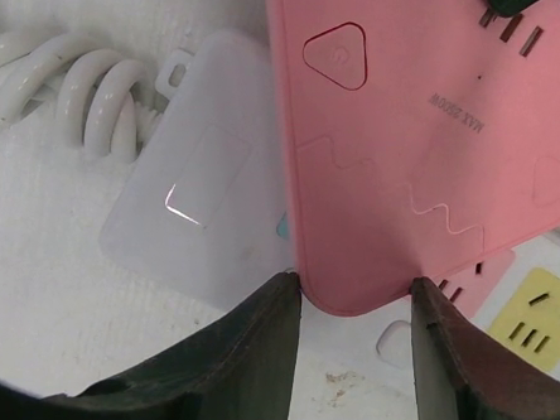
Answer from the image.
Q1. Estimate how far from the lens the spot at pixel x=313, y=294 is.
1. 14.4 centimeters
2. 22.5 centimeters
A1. 1. 14.4 centimeters

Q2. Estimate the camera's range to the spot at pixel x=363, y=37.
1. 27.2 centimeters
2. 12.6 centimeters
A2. 2. 12.6 centimeters

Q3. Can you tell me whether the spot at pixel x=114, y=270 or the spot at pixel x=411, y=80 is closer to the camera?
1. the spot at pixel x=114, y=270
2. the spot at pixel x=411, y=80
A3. 2. the spot at pixel x=411, y=80

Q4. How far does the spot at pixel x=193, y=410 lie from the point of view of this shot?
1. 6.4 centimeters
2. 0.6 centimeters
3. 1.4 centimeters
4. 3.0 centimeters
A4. 1. 6.4 centimeters

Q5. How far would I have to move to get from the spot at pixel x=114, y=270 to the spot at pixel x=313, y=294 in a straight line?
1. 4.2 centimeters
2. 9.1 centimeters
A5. 2. 9.1 centimeters

